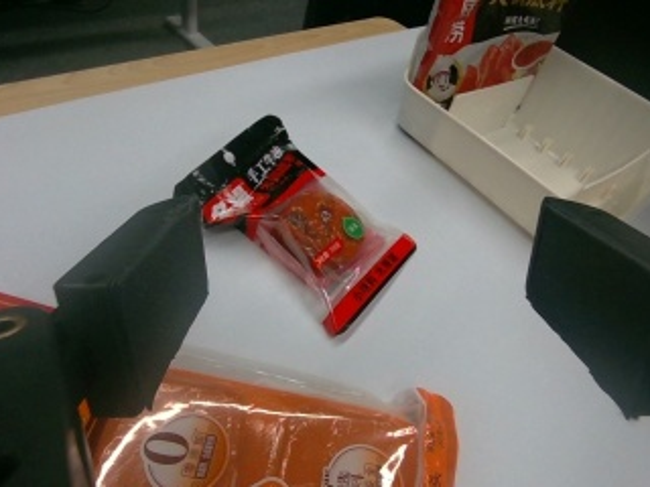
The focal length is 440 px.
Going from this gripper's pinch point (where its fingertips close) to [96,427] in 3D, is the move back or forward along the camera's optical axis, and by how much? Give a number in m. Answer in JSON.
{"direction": "forward", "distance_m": 0.090}

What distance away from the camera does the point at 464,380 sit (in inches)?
10.40

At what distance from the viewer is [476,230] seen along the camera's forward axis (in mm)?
357

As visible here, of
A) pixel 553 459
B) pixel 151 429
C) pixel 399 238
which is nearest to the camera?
pixel 151 429

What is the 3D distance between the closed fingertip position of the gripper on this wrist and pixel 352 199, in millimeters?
235

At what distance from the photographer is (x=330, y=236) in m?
0.292

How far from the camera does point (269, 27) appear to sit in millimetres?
2050

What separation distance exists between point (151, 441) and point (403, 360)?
5.64 inches

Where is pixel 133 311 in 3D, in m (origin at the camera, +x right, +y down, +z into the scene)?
(-0.030, 0.011, 0.069)

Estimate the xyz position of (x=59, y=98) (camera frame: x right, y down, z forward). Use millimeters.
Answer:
(-228, -125, 387)

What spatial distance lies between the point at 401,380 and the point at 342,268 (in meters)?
0.078

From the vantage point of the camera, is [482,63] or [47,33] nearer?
[482,63]

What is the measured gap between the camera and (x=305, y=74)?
478 mm

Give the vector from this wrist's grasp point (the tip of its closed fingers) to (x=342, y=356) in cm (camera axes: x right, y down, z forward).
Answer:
(0.2, 7.1, 15.3)

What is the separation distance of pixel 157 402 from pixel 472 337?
19.2 centimetres

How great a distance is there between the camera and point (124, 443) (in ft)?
0.634

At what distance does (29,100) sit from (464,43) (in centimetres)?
37.1

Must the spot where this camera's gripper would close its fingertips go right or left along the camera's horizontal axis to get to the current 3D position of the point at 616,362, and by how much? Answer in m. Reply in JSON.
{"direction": "right", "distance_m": 0.044}

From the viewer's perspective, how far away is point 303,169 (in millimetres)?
333

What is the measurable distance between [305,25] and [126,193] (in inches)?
57.73

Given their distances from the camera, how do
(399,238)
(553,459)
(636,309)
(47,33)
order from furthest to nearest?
1. (47,33)
2. (399,238)
3. (553,459)
4. (636,309)

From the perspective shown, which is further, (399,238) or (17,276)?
(399,238)

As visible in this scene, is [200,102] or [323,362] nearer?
[323,362]

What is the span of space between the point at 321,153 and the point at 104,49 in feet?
5.399

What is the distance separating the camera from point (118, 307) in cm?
6.6

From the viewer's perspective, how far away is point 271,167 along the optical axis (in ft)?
1.095

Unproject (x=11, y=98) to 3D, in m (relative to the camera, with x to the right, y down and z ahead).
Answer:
(-0.262, -0.122, 0.377)
